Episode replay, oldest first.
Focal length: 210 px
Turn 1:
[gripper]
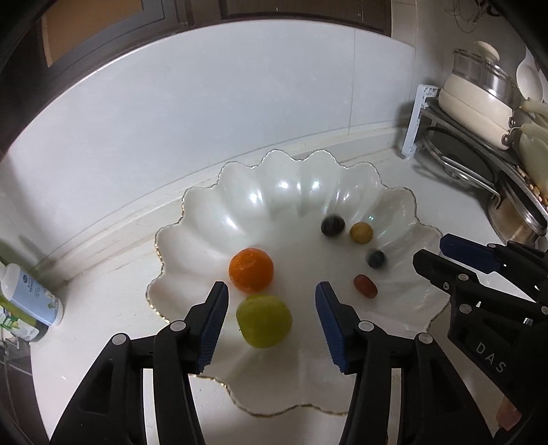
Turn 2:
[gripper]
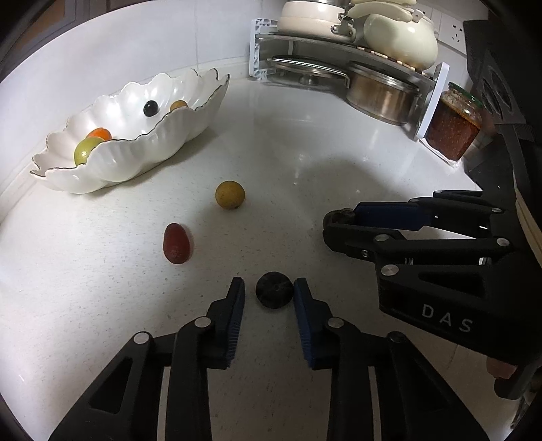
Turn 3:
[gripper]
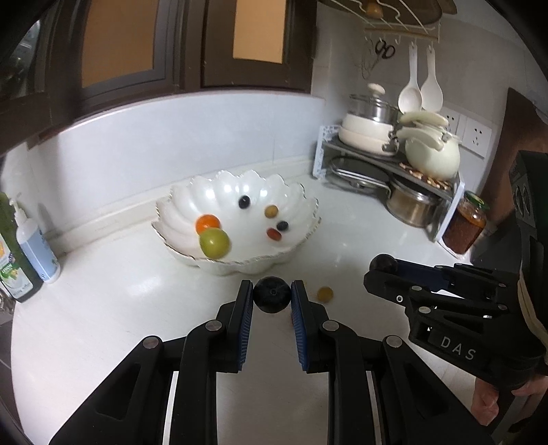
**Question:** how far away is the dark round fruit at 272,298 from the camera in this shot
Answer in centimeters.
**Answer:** 11.5

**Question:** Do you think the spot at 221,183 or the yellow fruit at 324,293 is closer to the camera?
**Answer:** yellow fruit at 324,293

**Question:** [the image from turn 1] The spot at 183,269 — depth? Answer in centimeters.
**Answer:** 19.9

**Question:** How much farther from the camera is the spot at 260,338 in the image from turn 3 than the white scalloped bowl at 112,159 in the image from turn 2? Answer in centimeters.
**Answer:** 11.2

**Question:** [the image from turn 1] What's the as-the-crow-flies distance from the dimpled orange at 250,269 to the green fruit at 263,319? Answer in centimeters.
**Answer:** 5.4

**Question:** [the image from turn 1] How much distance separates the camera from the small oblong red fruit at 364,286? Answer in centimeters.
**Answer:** 19.4

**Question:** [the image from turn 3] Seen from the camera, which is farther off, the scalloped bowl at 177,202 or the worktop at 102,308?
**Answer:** scalloped bowl

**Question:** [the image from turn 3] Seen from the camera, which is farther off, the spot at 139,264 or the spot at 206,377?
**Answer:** spot at 139,264

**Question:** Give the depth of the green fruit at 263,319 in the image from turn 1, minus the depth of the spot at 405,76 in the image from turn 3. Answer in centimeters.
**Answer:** -19.8

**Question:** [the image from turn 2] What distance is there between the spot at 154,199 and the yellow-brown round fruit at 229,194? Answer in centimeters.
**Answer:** 7.8

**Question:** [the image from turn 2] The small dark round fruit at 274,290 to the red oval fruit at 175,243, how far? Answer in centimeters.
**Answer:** 7.3

